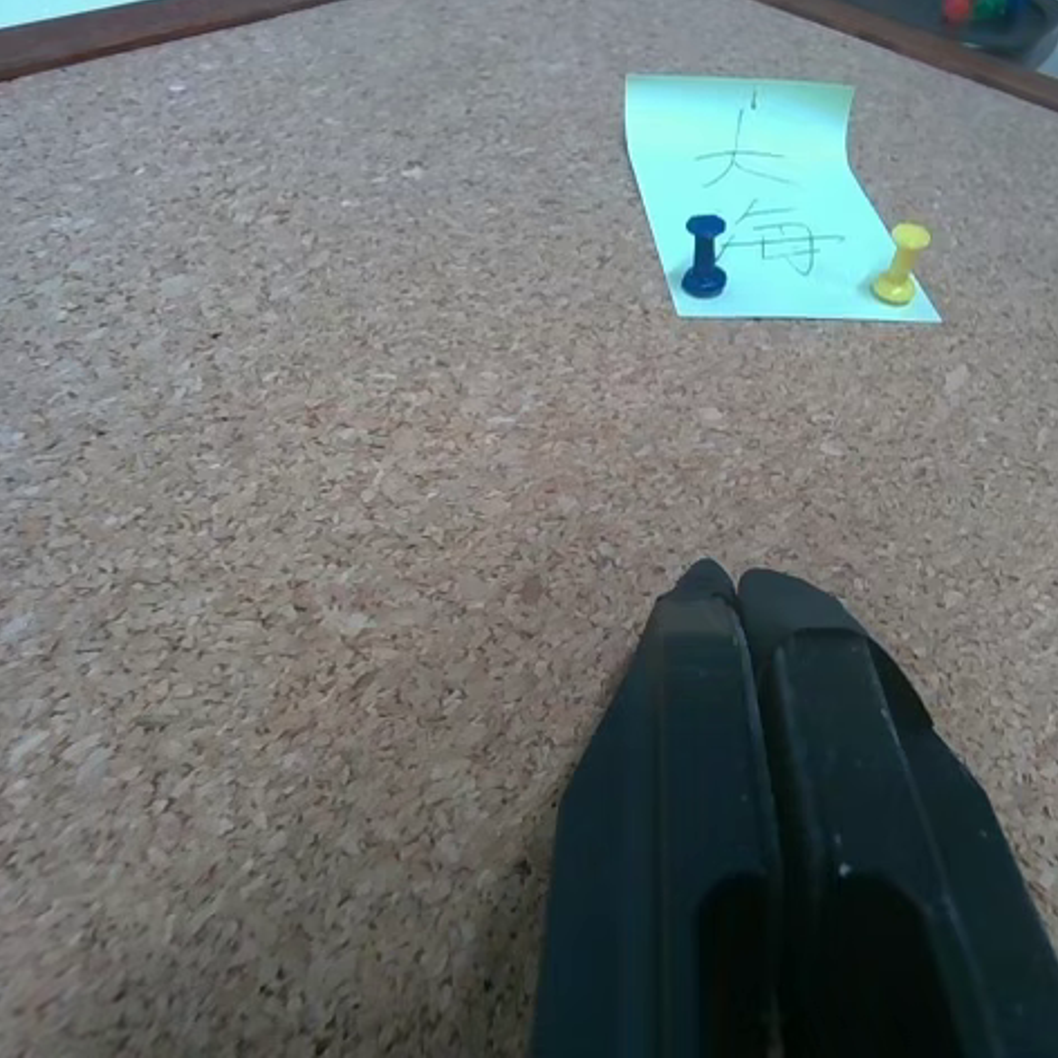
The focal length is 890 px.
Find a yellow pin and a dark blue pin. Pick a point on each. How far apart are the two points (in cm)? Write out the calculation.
Yellow pin: at (895, 285), depth ≈ 16.6 cm
Dark blue pin: at (704, 279), depth ≈ 15.7 cm
Difference across the image ≈ 3.6 cm
Depth difference = 16.6 − 15.7 = 0.9 cm
Distance = √(difference across the image² + depth difference²) = √(3.6² + 0.9²) = 3.7 cm
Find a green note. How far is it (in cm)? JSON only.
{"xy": [749, 151], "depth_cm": 20.1}
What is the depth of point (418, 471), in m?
0.121
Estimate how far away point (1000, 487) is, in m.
0.135
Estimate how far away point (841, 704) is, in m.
0.072
